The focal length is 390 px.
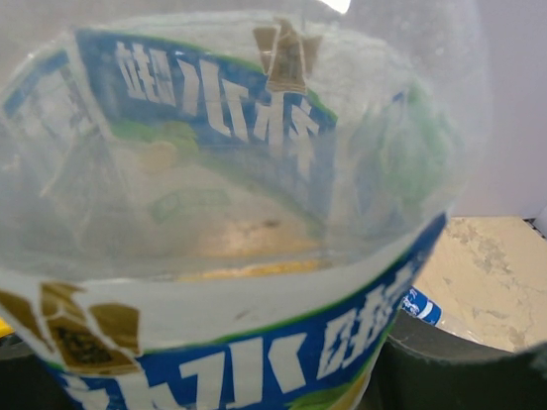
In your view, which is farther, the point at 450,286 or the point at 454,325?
the point at 450,286

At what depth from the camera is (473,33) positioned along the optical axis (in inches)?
24.58

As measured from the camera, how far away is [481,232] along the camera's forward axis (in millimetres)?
873

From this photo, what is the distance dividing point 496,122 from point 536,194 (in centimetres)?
29.0

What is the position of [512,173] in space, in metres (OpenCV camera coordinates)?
(0.530, -0.069, 0.856)

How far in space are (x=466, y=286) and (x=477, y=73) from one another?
385 mm

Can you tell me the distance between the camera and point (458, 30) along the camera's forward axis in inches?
24.71

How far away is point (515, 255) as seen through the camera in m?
0.829

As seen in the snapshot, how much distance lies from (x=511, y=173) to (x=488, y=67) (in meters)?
0.296

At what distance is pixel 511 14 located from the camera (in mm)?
616

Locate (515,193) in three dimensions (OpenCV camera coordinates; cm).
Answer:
(56.4, -2.7, 90.1)

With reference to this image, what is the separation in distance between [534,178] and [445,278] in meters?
0.369

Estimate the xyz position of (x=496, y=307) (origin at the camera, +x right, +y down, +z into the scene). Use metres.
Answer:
(0.400, 0.183, 0.693)

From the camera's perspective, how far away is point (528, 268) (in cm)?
79.9

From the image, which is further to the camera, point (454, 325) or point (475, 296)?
point (475, 296)

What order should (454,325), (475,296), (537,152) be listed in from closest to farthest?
(454,325) < (475,296) < (537,152)

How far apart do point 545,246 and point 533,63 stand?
42.4 cm

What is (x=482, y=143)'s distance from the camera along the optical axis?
745 millimetres

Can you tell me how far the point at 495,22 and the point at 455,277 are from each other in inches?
17.65

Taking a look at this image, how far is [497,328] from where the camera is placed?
25.81 inches

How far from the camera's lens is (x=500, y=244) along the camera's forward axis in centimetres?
84.9

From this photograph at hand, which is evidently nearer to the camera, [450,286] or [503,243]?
[450,286]

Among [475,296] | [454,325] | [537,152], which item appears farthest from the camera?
[537,152]
